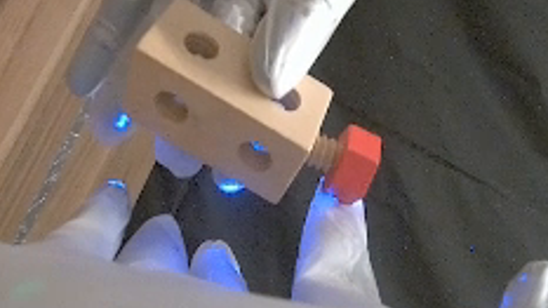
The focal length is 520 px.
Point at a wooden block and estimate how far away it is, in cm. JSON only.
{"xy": [250, 132], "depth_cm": 17.9}
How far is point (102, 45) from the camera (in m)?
0.24
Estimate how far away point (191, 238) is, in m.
0.67
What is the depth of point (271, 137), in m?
0.18
